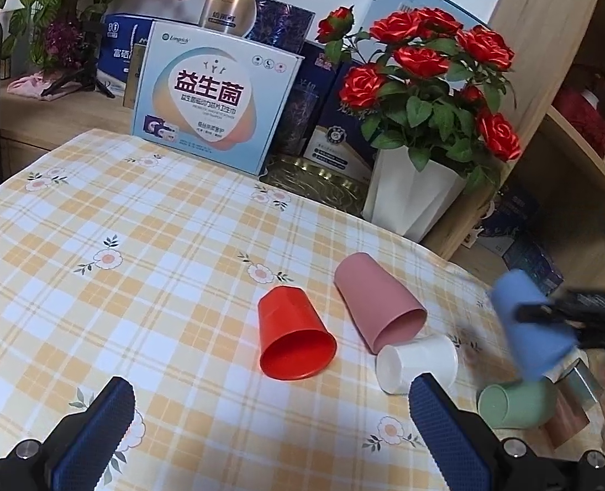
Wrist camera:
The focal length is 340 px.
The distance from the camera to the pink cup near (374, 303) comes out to 34 cm.
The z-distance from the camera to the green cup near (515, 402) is 31 cm.
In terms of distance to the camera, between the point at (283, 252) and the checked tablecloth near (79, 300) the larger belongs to the point at (283, 252).
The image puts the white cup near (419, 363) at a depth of 30 cm.
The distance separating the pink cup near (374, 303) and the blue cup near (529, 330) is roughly 16 cm.
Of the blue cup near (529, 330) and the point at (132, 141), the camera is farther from the point at (132, 141).
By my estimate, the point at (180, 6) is 67 cm from the camera.
